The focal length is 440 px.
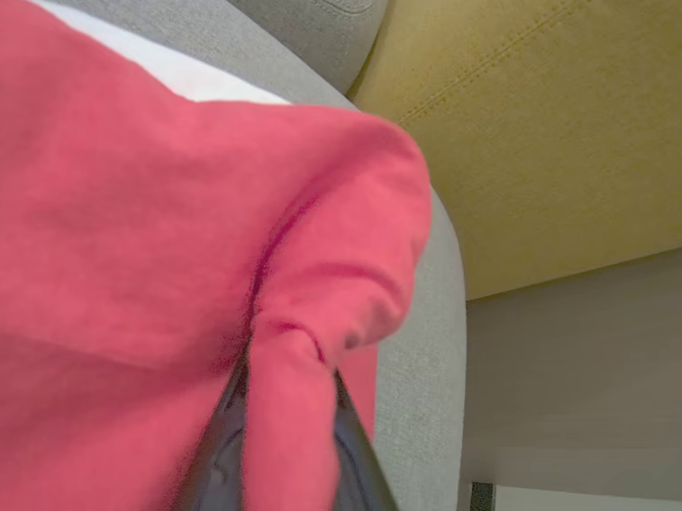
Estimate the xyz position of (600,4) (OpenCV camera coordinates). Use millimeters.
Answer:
(156, -152, 305)

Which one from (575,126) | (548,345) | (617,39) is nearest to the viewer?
(617,39)

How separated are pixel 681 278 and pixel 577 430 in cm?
17.7

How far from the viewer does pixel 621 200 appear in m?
0.401

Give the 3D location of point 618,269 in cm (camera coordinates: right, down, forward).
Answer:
(28.7, 1.6, 50.3)

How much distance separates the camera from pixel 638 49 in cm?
30.8

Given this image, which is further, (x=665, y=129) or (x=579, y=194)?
(x=579, y=194)

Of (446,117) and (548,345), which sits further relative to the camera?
(548,345)

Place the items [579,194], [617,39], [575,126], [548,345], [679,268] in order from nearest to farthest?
[617,39] < [575,126] < [579,194] < [679,268] < [548,345]

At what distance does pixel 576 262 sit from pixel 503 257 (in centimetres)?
6.9

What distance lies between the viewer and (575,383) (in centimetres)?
49.2

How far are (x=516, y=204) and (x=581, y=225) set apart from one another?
0.063 m

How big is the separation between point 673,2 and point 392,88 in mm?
195

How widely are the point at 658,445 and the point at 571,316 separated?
154mm

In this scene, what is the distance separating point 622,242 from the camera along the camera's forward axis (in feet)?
1.459

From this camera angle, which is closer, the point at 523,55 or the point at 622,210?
the point at 523,55

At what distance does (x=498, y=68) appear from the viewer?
35.0 centimetres

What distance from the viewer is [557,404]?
0.494 m

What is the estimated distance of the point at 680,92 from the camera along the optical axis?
0.321 metres

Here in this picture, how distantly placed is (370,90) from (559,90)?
0.528ft

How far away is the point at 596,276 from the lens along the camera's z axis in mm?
519

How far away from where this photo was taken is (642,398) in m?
0.440

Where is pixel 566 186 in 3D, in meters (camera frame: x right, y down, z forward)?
(0.183, -0.055, 0.400)
